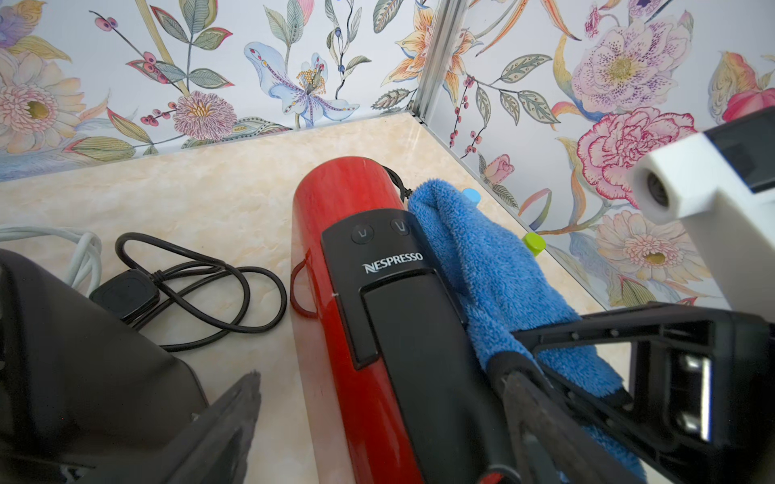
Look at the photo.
Tell me if the white machine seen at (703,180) is further right than the fingers. True or false? Answer: true
how to center the jaws on the blue cloth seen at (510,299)? left or right, up or down, how much
A rough figure will do. Answer: 6 centimeters to the right; 0 centimeters up
how far forward along the gripper's axis is the white machine relative to the finger tips
A rough figure will do. Answer: roughly 5 centimeters
In the image seen by the wrist camera, must the arm shift upward or downward to aim at the white machine? Answer: up
